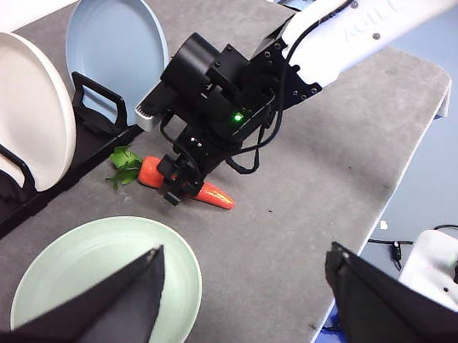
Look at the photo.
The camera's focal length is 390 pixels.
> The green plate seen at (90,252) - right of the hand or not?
No.
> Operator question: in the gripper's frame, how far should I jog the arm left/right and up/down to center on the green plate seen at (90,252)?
Shift 18.8 cm left and 17.5 cm down.
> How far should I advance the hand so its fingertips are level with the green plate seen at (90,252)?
Estimated 29.2 cm.
